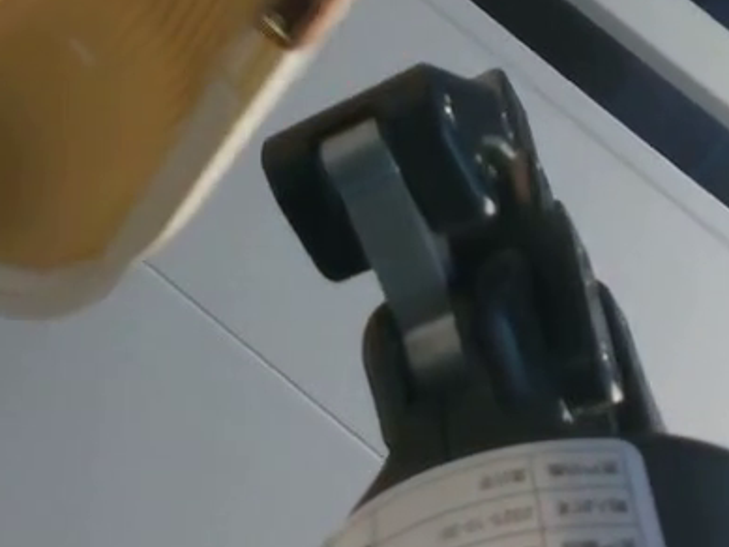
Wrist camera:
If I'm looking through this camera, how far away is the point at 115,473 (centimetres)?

I'd estimate 122.7 centimetres.

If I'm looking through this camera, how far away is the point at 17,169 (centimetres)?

I'd estimate 37.7 centimetres.

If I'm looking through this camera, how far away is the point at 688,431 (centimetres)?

I'd estimate 126.3 centimetres.

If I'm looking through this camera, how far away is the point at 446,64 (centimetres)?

I'd estimate 123.1 centimetres.

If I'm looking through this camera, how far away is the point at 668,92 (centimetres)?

I'd estimate 201.7 centimetres.

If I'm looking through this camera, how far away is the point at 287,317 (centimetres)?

I'd estimate 124.0 centimetres.

